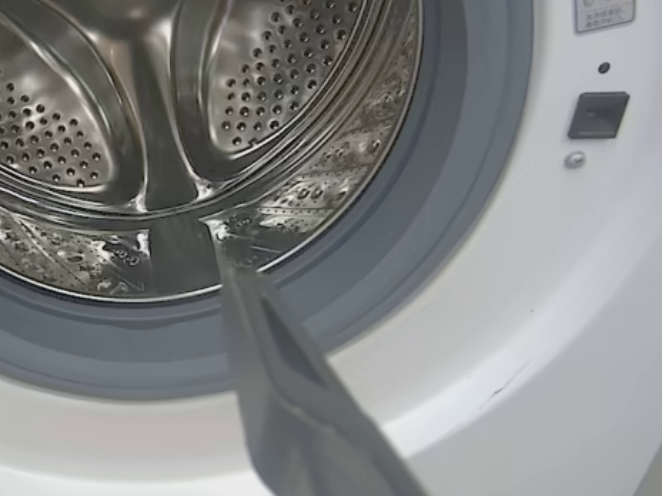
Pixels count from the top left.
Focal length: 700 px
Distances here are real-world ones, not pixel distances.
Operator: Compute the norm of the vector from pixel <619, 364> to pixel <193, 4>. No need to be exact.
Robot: 464 millimeters
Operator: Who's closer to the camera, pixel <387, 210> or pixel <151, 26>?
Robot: pixel <387, 210>
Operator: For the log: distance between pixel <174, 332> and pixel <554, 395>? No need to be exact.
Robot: 214 millimeters
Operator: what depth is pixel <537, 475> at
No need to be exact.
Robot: 483 millimeters
